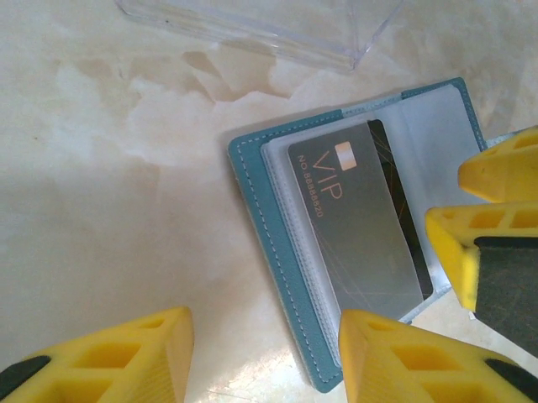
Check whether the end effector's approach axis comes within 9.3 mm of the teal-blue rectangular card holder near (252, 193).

Nope

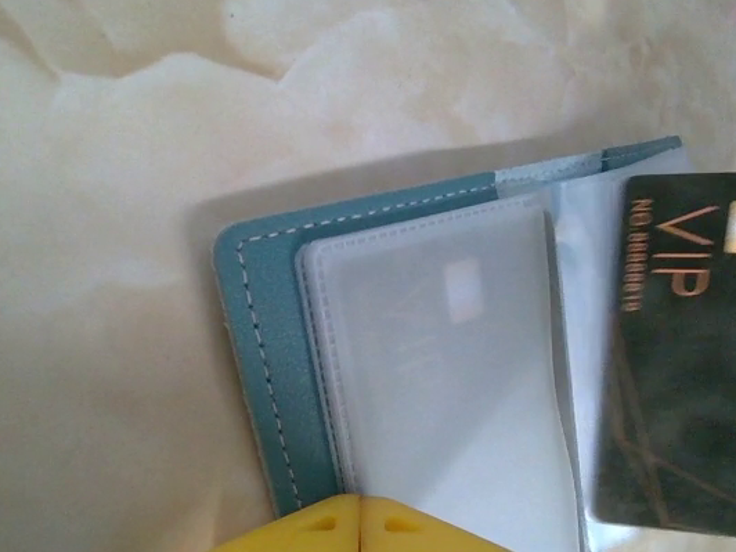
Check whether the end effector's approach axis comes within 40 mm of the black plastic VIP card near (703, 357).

Nope

